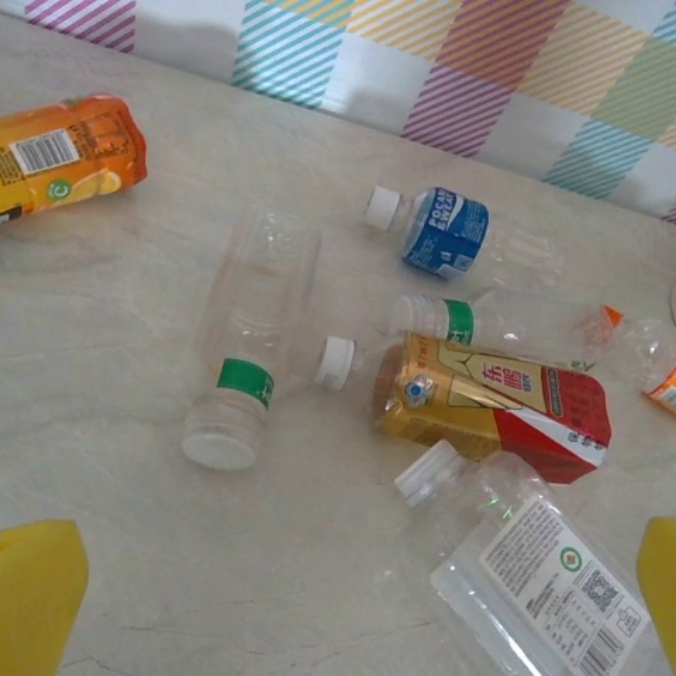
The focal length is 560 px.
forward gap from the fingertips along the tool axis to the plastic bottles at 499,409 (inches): 7.9
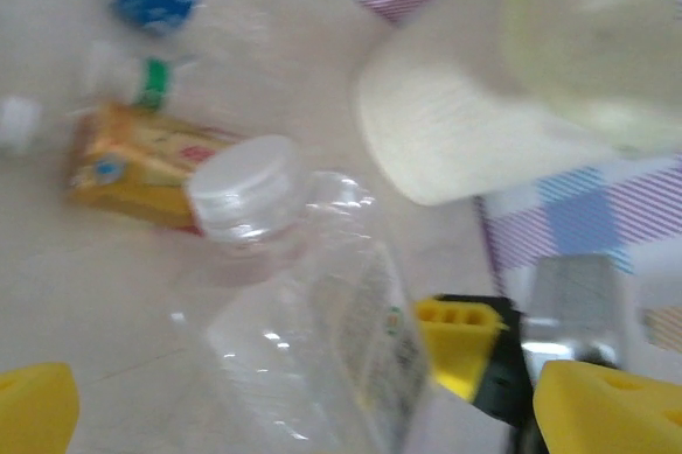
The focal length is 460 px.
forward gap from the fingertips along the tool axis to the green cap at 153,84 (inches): 9.5
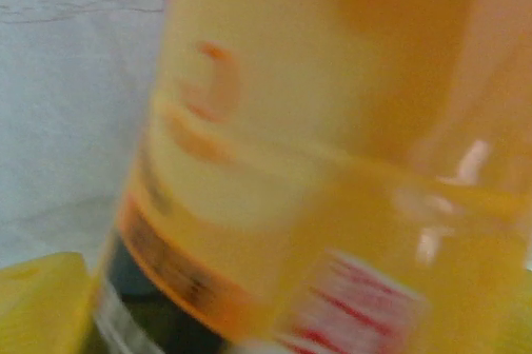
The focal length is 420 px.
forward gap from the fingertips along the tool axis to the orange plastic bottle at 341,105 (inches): 0.5
